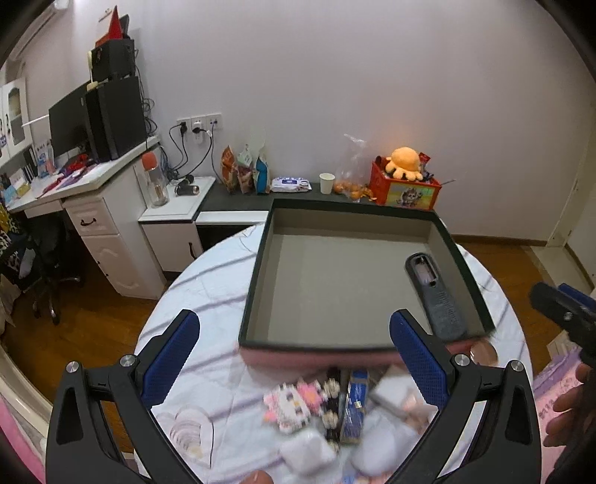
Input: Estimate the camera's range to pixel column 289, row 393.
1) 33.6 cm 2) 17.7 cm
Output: 2
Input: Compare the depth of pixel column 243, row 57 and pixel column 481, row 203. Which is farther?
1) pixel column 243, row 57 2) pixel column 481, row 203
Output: 2
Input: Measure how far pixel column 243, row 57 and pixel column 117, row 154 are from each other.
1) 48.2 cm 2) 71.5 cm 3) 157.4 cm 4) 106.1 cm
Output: 2
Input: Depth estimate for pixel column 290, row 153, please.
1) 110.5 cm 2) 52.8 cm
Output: 1
